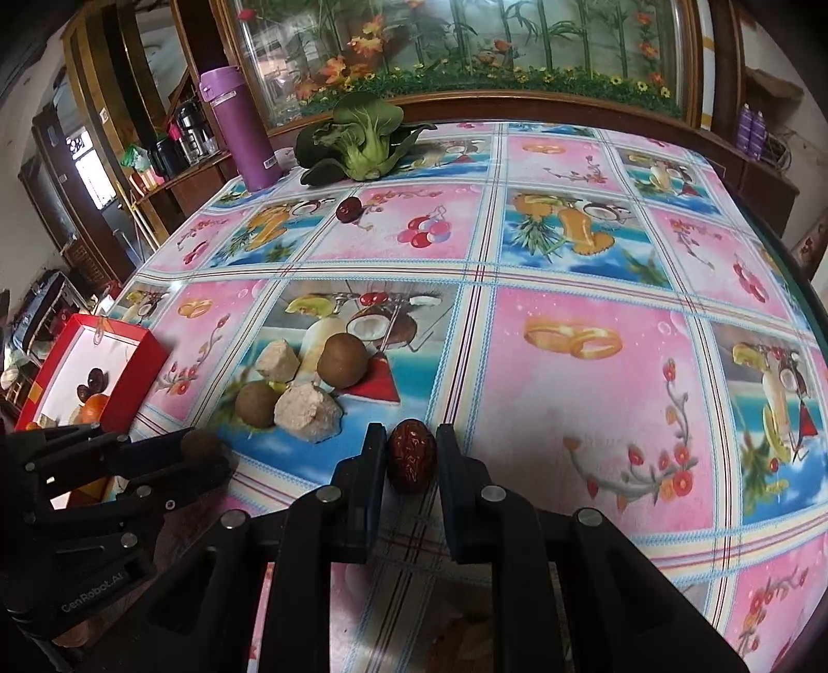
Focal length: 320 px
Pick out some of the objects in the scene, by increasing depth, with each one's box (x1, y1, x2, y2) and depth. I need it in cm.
brown round ball: [180, 429, 223, 461]; 12.5 cm
white beige chunk: [274, 383, 343, 443]; 12.8 cm
brown round ball: [235, 381, 279, 429]; 13.5 cm
brown round ball: [317, 333, 368, 389]; 14.1 cm
white beige chunk: [254, 339, 300, 383]; 15.3 cm
brown round ball: [335, 196, 364, 223]; 25.6 cm
purple thermos: [199, 66, 283, 193]; 32.9 cm

